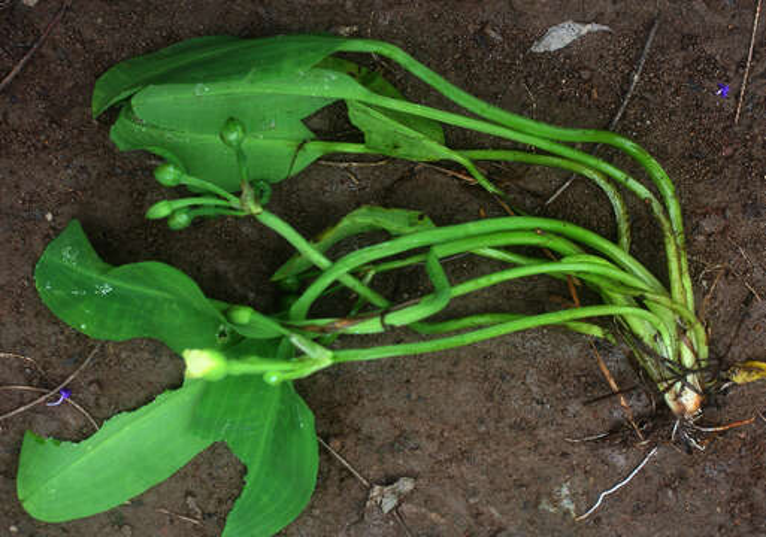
Say whether the dry twig at x=621, y=106 is located less than 300 millimetres from the camera that shot this.
Answer: No
what depth is the plant debris at x=565, y=35 at
Roughly is fine.
Answer: 421 millimetres
Say the depth of the leaf blade at x=211, y=63. Roughly is fine.
Answer: 379 millimetres
